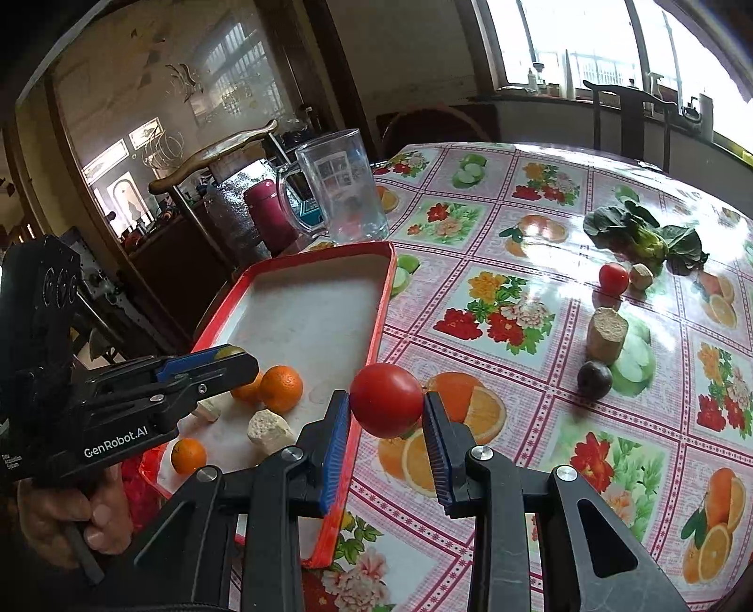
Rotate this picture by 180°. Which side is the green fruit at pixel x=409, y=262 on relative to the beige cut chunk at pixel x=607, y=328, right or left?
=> right
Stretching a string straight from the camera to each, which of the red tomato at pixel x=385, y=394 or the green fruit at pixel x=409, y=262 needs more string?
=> the green fruit
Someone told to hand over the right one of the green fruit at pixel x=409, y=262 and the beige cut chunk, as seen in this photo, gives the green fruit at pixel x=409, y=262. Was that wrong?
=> yes
